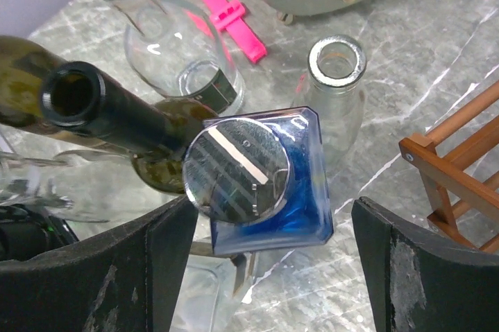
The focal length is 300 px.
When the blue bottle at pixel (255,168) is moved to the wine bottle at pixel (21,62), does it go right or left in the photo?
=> Left.
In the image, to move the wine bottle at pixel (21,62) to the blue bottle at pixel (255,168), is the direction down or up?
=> Down.
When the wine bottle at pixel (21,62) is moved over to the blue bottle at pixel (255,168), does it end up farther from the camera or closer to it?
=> Closer.
